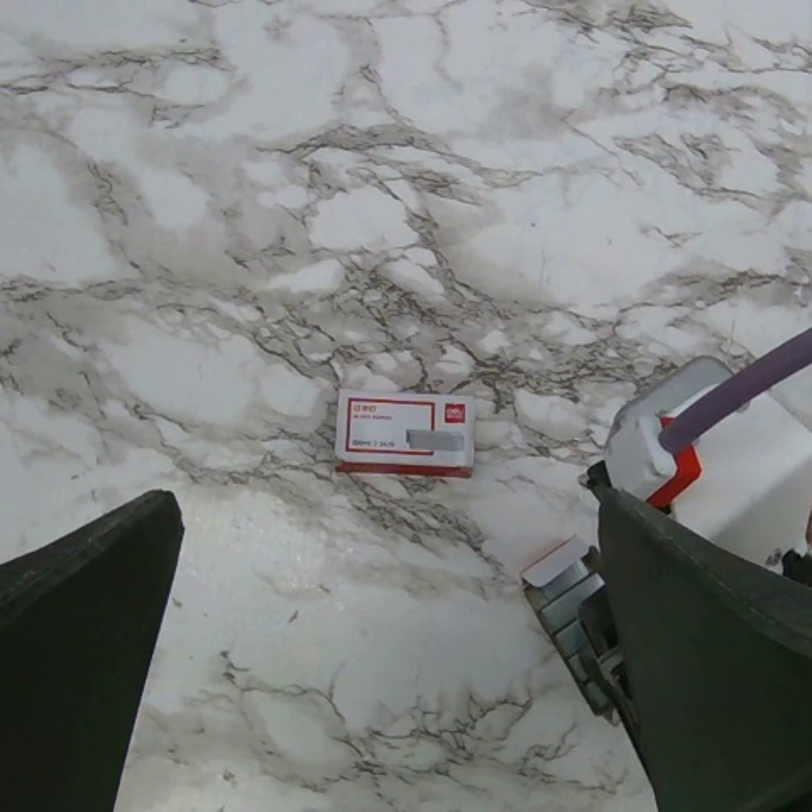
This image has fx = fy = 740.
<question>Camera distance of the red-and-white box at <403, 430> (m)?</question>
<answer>about 0.358 metres</answer>
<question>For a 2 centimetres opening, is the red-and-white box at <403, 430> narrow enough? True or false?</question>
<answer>false</answer>
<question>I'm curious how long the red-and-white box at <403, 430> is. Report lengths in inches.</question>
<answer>about 2.6 inches</answer>
